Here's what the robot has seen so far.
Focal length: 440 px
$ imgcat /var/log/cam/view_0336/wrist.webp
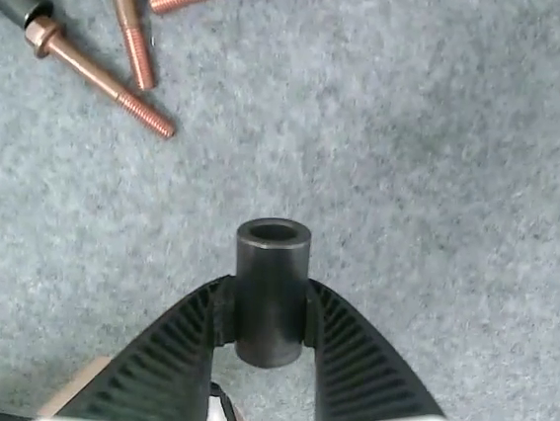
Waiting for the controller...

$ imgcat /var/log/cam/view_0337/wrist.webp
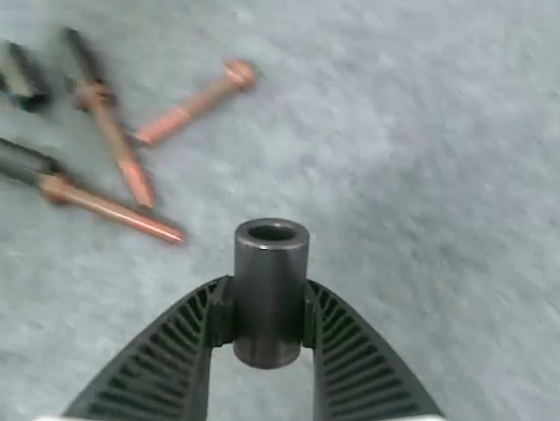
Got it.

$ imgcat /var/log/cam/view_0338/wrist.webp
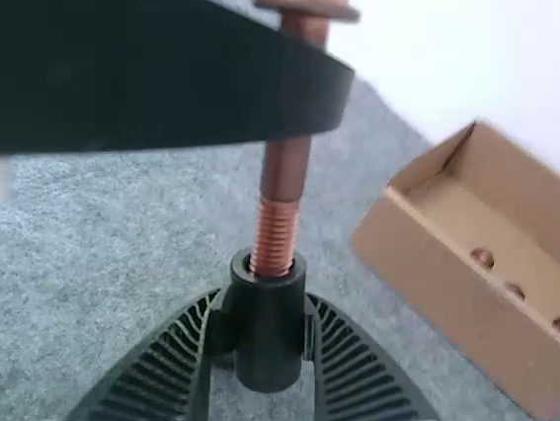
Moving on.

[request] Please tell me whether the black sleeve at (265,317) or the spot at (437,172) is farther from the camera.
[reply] the spot at (437,172)
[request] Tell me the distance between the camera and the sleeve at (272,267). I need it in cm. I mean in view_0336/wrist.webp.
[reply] 11.6 cm
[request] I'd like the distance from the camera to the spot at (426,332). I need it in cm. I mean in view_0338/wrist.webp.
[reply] 32.9 cm
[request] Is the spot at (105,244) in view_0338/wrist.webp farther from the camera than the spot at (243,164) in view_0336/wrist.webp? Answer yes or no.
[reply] yes
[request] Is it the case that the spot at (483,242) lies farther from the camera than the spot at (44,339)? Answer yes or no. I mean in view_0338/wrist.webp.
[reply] yes
